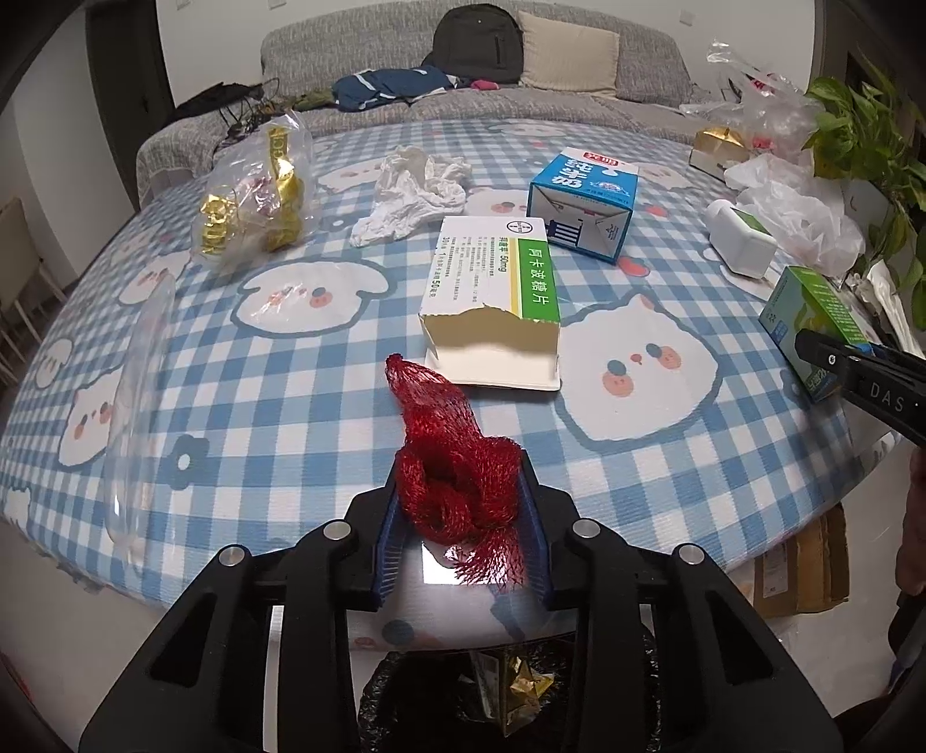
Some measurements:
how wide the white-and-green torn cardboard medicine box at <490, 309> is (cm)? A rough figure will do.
6
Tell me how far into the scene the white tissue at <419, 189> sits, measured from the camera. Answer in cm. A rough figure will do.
23
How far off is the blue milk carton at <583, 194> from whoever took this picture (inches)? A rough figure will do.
7
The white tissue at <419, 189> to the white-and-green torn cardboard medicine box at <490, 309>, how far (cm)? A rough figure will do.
15
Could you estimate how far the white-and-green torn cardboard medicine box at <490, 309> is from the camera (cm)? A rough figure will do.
15
